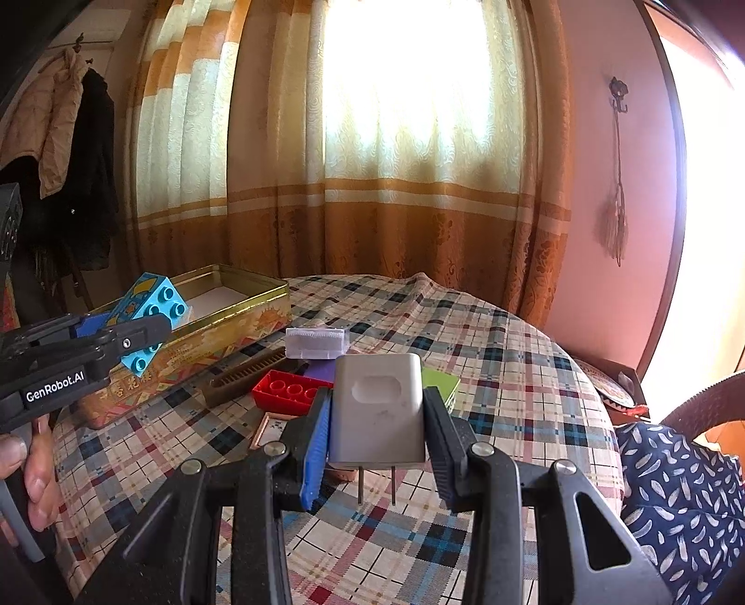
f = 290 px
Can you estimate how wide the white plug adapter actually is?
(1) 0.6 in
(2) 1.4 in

2

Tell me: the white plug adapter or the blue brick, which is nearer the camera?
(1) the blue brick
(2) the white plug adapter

2

